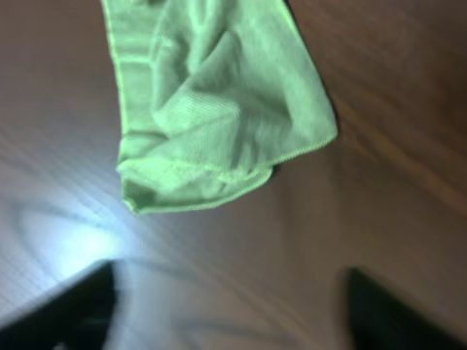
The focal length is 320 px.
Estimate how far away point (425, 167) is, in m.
0.28
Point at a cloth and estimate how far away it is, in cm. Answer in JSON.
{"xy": [214, 108], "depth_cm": 28.6}
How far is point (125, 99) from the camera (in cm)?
28.8
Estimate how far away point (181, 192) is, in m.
0.28
